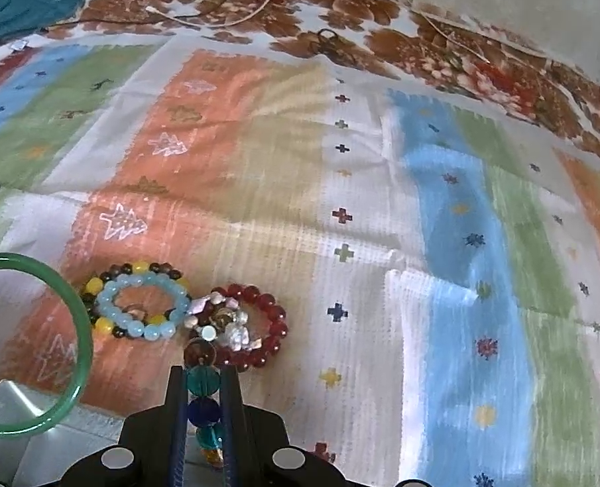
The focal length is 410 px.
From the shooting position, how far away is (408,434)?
0.248 meters

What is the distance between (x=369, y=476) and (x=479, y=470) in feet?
0.313

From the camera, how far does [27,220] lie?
0.995ft

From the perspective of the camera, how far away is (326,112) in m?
0.507

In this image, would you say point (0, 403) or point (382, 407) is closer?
point (0, 403)

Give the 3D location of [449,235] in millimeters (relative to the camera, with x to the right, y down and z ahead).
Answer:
(151, -10, 393)

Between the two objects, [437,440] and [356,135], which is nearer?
[437,440]

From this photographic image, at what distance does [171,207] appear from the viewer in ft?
1.107

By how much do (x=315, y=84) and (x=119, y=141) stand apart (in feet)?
0.922

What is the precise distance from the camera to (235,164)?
40.6cm

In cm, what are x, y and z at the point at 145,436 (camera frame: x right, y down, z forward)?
(-3.3, 4.3, 7.9)

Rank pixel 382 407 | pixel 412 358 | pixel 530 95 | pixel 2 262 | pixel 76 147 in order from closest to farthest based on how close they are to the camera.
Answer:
1. pixel 2 262
2. pixel 382 407
3. pixel 412 358
4. pixel 76 147
5. pixel 530 95

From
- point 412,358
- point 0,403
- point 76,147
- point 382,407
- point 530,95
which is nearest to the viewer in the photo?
point 0,403

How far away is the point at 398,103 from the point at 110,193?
42.8 cm

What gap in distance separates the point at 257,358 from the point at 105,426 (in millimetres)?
115

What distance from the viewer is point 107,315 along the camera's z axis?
0.264m

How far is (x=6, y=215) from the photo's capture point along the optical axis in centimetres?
30.0

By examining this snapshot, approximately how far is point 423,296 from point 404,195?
0.128 metres

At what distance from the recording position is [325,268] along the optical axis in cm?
33.4

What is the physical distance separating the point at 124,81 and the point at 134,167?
194mm

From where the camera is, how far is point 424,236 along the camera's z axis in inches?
15.23

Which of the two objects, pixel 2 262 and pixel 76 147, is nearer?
pixel 2 262

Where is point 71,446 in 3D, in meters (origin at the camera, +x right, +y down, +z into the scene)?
(-0.133, 0.123, 0.195)
